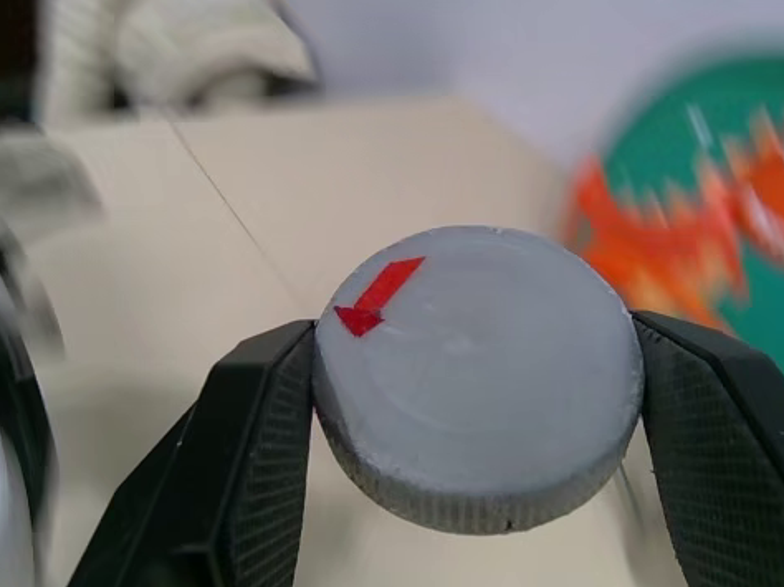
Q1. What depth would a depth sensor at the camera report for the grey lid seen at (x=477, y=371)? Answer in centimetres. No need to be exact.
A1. 9 centimetres.

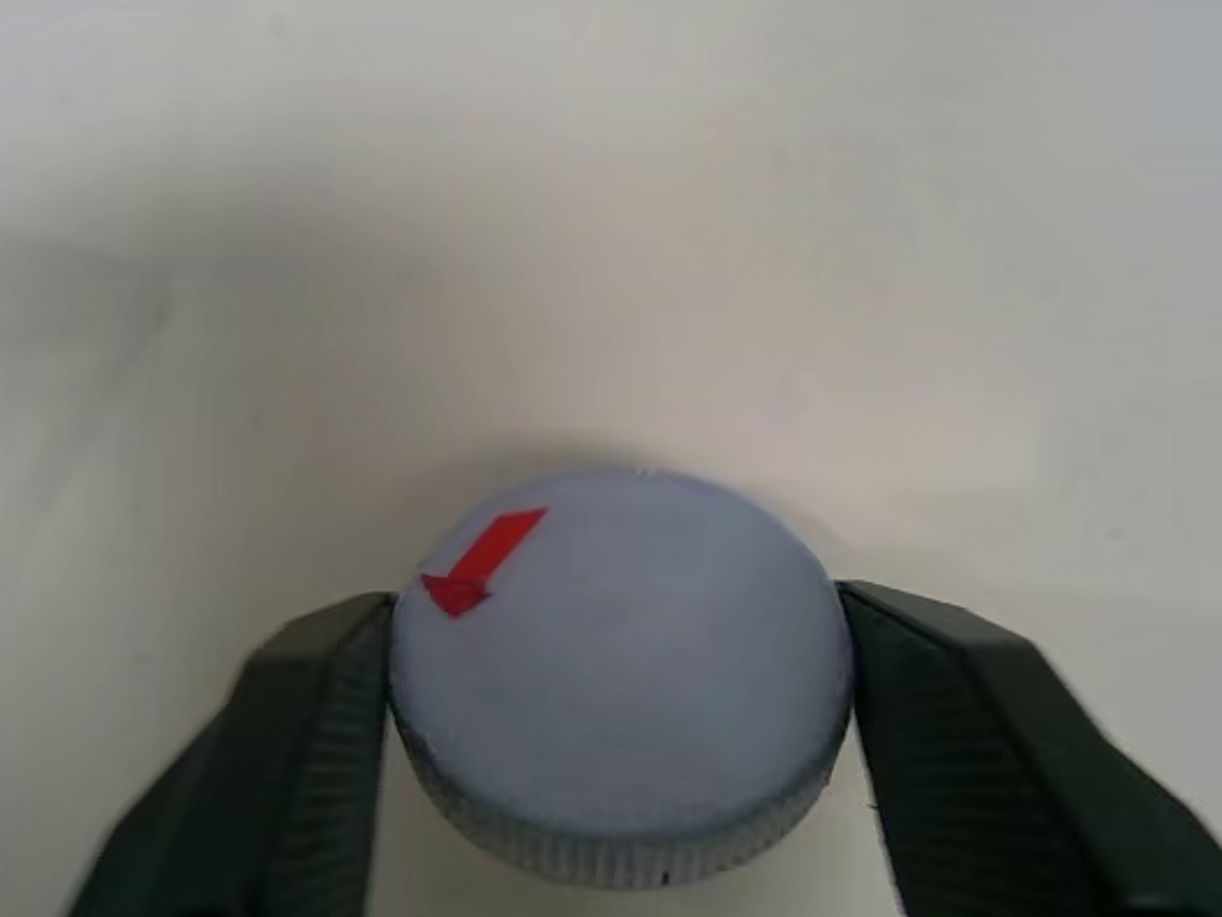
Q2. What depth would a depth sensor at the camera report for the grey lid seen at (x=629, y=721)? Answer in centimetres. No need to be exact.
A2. 8 centimetres.

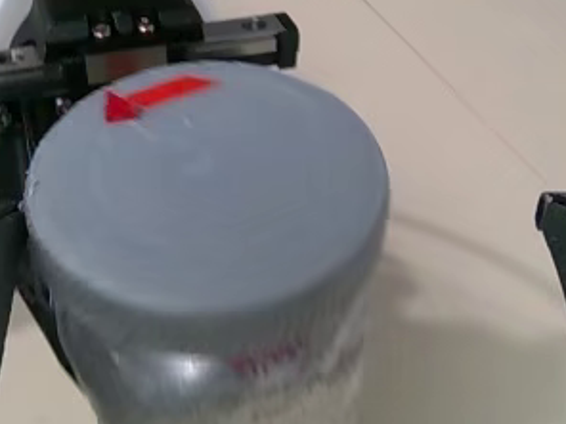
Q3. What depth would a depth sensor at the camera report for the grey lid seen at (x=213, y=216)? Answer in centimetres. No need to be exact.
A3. 9 centimetres.

